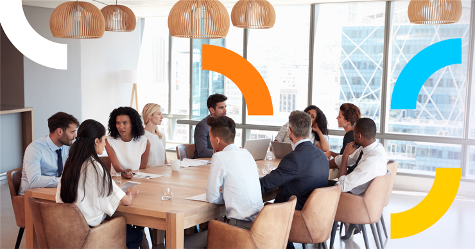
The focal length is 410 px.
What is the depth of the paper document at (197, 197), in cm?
288.7
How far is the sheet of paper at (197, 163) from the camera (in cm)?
429.1
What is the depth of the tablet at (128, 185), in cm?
313.6
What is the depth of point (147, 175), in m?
3.623
